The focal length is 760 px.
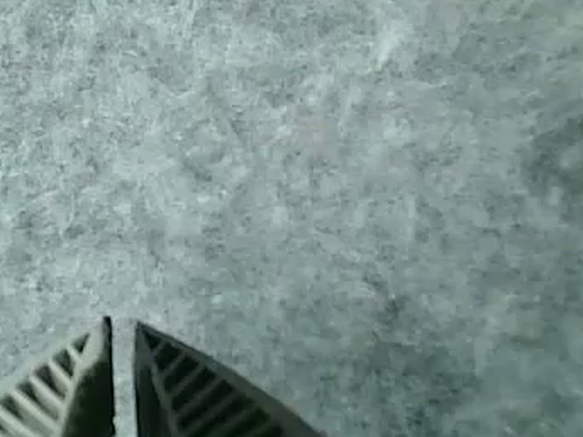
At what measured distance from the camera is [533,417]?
147mm

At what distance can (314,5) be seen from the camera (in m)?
0.18

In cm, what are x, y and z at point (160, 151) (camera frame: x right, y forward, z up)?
(-3.0, 17.1, 1.5)

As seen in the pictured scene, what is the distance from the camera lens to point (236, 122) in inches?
6.74

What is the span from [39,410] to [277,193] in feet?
0.25

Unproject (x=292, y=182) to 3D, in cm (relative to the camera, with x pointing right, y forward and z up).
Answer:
(0.0, 16.5, 0.8)

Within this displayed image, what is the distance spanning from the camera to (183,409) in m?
0.11

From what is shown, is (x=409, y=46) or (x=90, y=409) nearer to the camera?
(x=90, y=409)

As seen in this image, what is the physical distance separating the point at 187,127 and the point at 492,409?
0.09 metres

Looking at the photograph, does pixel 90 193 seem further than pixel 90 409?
Yes

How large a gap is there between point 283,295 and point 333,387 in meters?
0.02

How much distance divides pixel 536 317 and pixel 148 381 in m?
0.08

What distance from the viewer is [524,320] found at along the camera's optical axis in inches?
6.01

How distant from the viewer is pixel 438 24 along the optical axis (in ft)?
0.57

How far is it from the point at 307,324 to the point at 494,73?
66 mm

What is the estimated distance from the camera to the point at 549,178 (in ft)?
0.53

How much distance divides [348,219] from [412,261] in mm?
15

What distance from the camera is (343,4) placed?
17.8cm

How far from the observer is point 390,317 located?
0.15 meters

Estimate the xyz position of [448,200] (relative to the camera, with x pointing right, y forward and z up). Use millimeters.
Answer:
(31, 161, 4)

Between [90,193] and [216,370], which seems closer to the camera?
[216,370]
